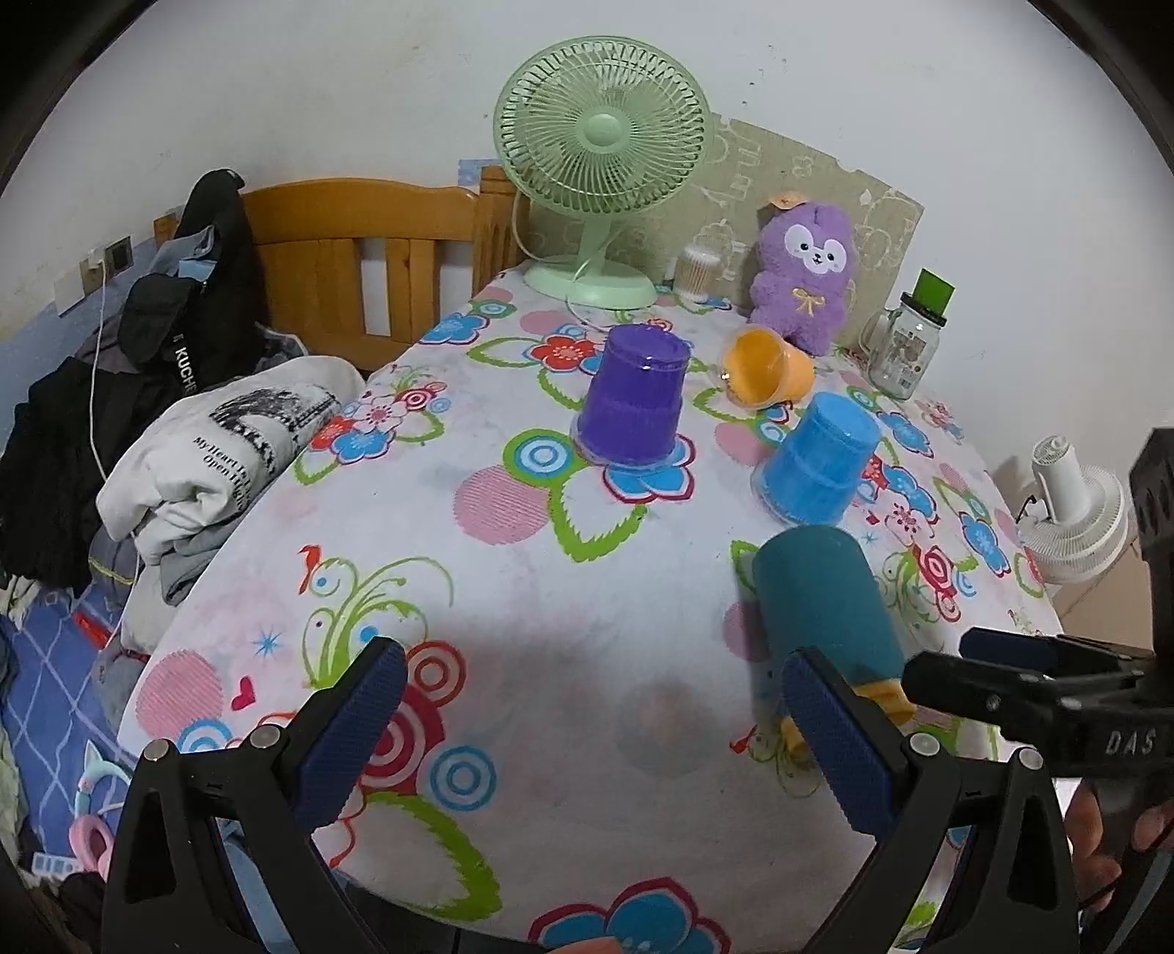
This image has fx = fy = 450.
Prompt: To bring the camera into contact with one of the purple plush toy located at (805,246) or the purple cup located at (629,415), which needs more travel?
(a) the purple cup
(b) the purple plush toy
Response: (b)

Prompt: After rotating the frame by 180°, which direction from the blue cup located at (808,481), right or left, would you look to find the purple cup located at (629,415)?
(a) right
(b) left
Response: (a)

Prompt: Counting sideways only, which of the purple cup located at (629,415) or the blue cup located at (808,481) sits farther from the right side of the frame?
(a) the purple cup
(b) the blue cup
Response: (a)

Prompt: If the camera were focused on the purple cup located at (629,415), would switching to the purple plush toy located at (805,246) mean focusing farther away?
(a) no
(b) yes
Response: (b)

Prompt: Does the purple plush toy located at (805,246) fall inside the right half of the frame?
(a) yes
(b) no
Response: (a)

